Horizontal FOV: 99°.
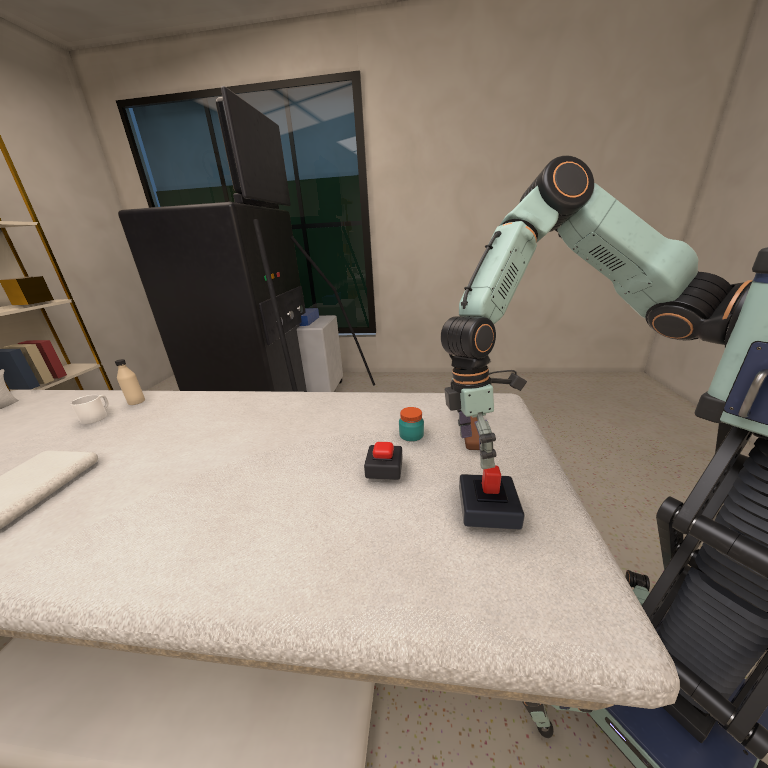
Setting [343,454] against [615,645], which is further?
[343,454]

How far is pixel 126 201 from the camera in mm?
3260

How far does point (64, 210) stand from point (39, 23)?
4.204 feet

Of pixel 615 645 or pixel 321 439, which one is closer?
pixel 615 645

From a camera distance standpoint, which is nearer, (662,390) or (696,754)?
(696,754)

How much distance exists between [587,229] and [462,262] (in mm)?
2727

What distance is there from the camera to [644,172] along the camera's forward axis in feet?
8.77

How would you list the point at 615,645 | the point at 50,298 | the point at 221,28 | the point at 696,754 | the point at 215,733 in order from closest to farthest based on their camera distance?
the point at 615,645 → the point at 696,754 → the point at 215,733 → the point at 50,298 → the point at 221,28

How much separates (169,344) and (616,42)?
3.94 meters

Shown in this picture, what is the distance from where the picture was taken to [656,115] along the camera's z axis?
2519mm

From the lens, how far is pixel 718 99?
2.44 meters

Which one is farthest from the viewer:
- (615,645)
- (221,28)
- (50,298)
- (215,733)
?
(221,28)

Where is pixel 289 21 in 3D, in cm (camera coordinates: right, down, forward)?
(-74.1, -284.2, 254.4)

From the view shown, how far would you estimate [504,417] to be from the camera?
118.2 cm

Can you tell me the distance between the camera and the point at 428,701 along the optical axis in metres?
1.09

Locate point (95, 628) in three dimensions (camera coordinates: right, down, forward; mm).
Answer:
(-551, 467, 620)

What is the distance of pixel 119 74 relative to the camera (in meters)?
2.82

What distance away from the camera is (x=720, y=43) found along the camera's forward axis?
2.32 meters

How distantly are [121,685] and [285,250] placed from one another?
8.470 ft

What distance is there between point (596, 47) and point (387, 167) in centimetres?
171.1

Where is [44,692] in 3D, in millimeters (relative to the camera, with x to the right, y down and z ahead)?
(-1114, 1013, 1065)

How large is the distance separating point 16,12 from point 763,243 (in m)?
5.44

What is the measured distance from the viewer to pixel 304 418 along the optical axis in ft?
4.10
